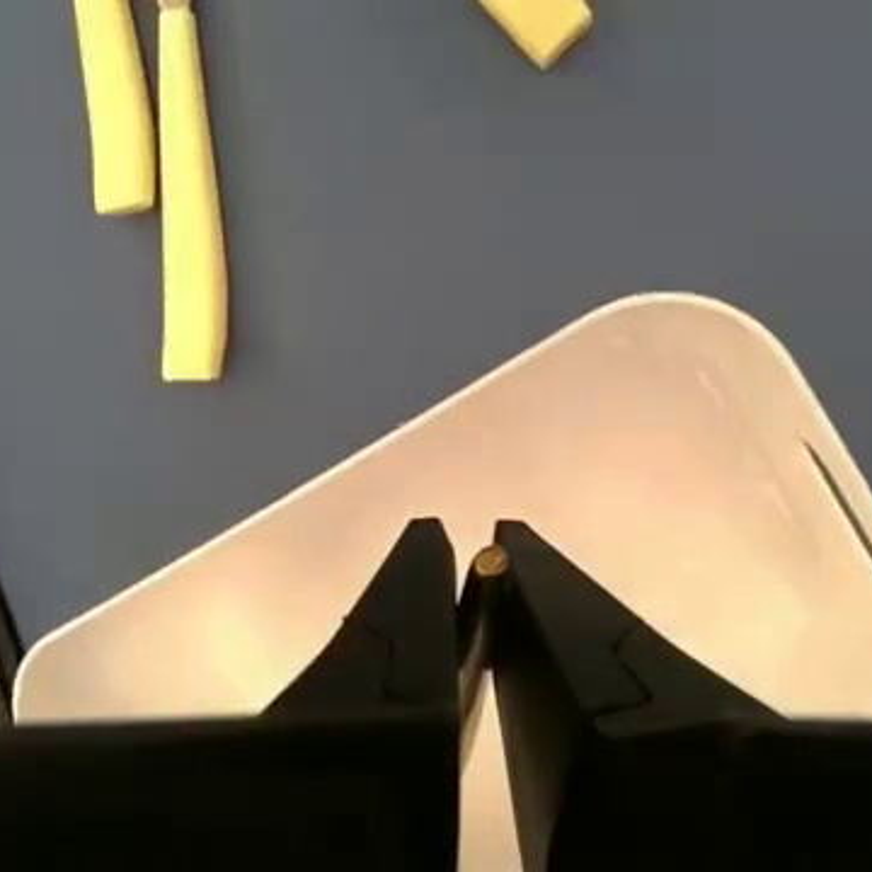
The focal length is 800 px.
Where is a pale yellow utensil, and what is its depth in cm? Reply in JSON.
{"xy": [122, 148], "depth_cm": 23.6}
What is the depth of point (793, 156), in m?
0.194
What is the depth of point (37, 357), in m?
0.274
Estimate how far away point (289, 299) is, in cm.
24.1
